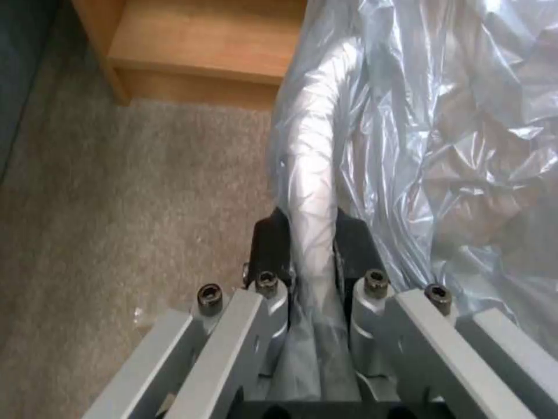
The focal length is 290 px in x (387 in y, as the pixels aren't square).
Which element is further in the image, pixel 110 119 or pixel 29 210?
pixel 110 119

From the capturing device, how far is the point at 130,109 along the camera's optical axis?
395 mm

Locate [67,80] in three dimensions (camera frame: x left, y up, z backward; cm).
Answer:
(30.5, 13.8, -40.2)

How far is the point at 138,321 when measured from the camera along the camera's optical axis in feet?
1.011

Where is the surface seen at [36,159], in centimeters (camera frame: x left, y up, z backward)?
(31.4, 4.7, -36.1)

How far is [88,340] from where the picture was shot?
11.77 inches

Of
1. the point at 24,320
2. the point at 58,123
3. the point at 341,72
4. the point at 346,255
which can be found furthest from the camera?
the point at 58,123

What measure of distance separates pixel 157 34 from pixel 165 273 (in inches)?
9.21

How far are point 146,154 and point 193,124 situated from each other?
70 millimetres

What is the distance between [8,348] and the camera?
0.295 m

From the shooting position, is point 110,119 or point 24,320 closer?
point 24,320

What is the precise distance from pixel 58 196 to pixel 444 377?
0.426 m

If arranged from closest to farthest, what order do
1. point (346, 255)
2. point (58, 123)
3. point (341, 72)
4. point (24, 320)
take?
1. point (346, 255)
2. point (341, 72)
3. point (24, 320)
4. point (58, 123)

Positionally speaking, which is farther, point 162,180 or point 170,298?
point 162,180

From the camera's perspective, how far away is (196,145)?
38.6 centimetres

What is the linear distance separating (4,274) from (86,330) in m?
0.112

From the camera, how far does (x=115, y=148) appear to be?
377 millimetres

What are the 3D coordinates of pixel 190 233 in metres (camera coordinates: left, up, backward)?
(0.110, -0.023, -0.348)

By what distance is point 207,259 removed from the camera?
1.108 feet

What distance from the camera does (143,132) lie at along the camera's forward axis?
0.386m

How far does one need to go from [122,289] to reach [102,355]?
0.053 meters

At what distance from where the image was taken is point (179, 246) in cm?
34.1

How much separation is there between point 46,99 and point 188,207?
23.9 centimetres
